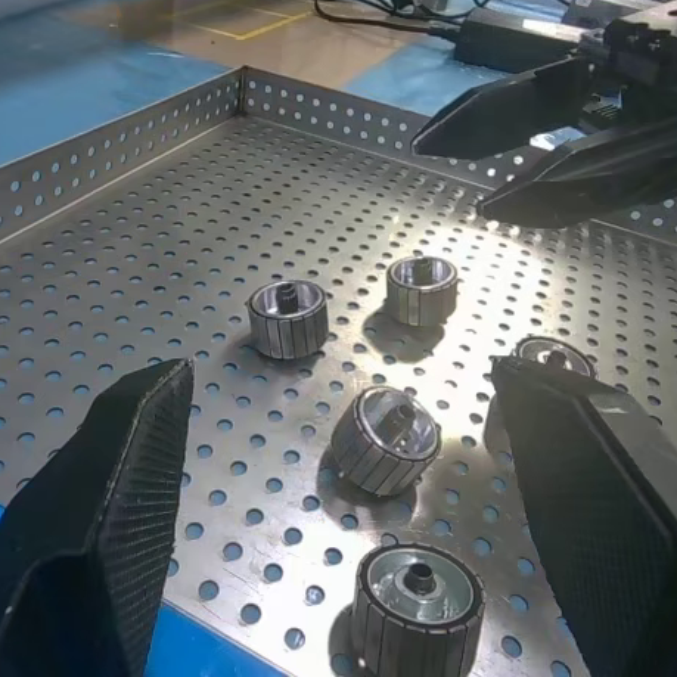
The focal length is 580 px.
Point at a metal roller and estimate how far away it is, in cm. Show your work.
Position in the image: (385, 441)
Endpoints: (349, 407), (418, 476)
Apparent span = √((418 − 349)² + (476 − 407)²) = 98 px
Actual span ≈ 3.4 cm
Distance from the camera = focal length × actual span / apparent span = 580 × 3.4 / 98 = 20.1 cm
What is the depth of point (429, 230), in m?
0.374
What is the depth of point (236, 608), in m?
0.178
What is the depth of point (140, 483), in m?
0.074
